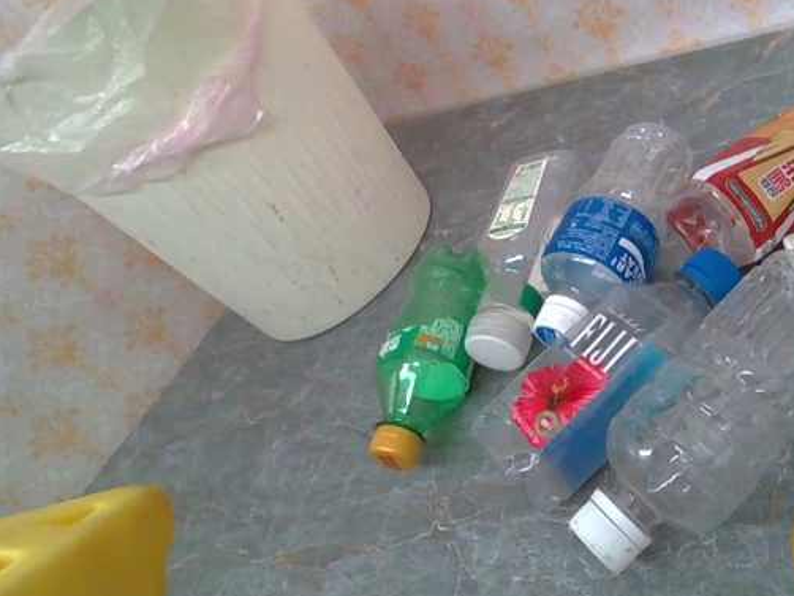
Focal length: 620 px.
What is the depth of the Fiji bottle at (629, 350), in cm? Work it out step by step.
Actual size ~ 15.9 cm
Opposite edges: (506, 474), (724, 256)
Size in the image = sqrt((724 - 506)**2 + (474 - 256)**2) = 308 px
Distance from the camera = focal length * actual size / size in the image = 620 * 15.9 / 308 = 32.0 cm
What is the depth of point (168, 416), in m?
0.619
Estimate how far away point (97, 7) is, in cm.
36.6
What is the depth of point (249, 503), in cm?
46.1
